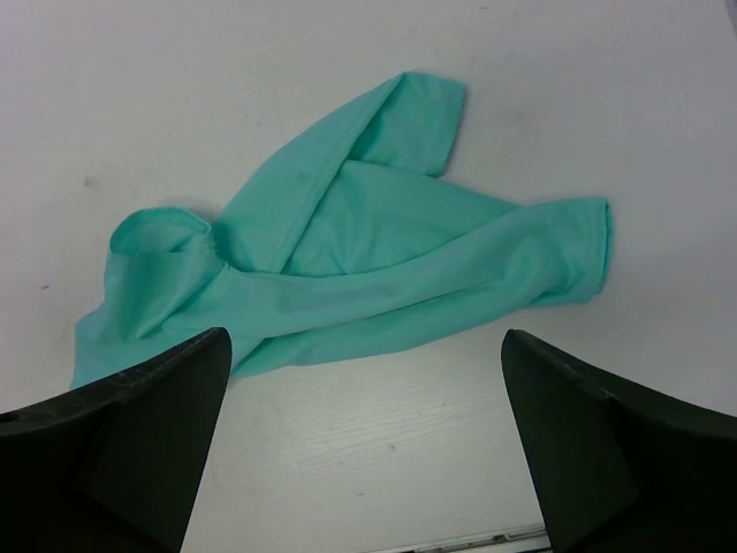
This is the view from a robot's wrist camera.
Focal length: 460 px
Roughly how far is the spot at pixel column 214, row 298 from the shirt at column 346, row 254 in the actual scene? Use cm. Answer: About 13.1 cm.
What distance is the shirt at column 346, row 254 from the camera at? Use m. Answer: About 0.423 m.
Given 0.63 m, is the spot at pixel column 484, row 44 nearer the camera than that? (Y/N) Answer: Y.
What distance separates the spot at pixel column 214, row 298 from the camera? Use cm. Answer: About 42.7 cm.
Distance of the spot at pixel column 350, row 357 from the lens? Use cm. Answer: About 42.3 cm.
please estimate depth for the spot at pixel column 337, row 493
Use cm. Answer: About 43.5 cm.
